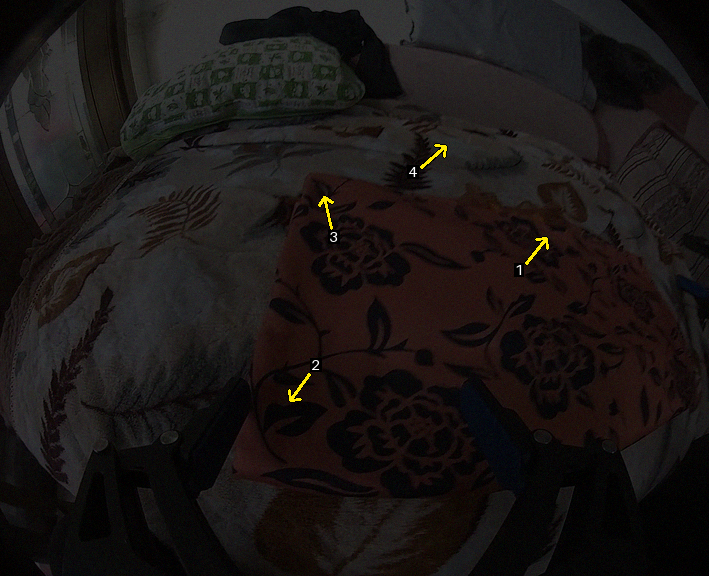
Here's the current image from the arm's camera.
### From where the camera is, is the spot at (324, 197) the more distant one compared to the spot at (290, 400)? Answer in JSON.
{"estimate": true}

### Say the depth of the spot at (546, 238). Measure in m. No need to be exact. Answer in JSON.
{"estimate_m": 0.23}

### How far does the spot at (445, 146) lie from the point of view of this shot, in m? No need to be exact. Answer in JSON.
{"estimate_m": 0.40}

